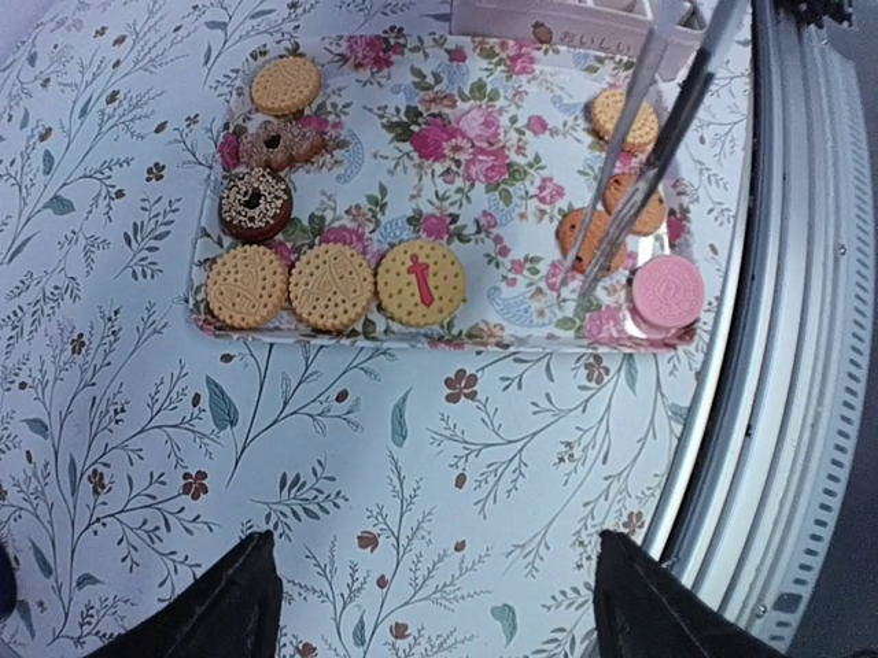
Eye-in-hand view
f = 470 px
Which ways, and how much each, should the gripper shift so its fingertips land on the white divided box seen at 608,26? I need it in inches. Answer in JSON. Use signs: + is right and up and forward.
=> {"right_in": 4.5, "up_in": 6.2, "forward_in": 10.0}
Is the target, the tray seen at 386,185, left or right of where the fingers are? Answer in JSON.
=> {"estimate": "left"}
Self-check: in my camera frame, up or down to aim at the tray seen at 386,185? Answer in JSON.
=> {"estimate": "up"}
